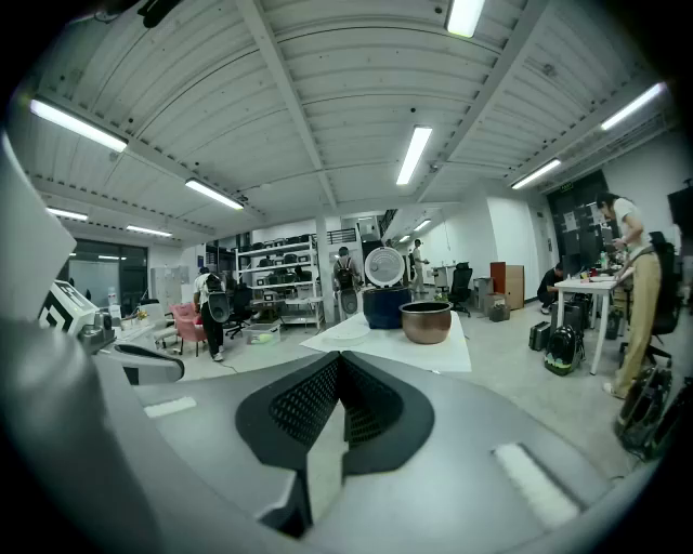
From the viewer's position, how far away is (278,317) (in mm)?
3472

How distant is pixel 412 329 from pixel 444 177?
3.52 meters

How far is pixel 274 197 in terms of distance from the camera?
10.511 ft

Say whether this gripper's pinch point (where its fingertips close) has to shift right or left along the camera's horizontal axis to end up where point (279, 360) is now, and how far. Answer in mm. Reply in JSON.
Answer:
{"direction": "left", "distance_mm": 851}

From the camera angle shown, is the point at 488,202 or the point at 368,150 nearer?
the point at 368,150

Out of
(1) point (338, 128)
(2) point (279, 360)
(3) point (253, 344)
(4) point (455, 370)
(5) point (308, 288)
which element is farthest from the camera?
(5) point (308, 288)

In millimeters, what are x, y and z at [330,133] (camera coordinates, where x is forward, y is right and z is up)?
(1729, -159, 1776)

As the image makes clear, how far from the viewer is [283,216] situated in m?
3.94

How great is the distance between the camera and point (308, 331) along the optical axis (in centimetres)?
317.4

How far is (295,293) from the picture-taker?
382.2 centimetres

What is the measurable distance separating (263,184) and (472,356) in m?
3.68

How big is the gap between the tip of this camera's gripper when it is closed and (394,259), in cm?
103.3

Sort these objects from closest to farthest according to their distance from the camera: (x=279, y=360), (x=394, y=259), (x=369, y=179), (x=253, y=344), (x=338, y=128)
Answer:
(x=394, y=259) → (x=338, y=128) → (x=279, y=360) → (x=253, y=344) → (x=369, y=179)

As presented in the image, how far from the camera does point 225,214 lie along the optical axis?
348.6cm

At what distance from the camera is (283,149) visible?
74.56 inches

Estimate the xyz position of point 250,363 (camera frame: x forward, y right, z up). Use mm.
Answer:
(1896, -1265, -1249)

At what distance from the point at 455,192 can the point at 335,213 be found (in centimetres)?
303.6

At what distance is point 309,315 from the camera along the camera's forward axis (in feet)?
11.98

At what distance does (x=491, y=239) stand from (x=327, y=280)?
3.73 m

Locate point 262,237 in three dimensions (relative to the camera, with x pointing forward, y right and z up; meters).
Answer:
(5.300, -2.803, 1.199)

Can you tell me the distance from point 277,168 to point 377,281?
245.9cm

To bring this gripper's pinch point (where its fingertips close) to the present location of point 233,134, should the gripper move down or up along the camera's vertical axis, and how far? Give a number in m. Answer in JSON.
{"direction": "up", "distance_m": 1.732}

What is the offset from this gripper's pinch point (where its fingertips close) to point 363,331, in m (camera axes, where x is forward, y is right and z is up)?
(0.663, 0.105, -0.240)

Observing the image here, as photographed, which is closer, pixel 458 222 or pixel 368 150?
pixel 368 150

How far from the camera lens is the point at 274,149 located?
1.86m

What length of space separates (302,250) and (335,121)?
109.40 inches

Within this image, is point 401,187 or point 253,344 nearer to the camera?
point 253,344
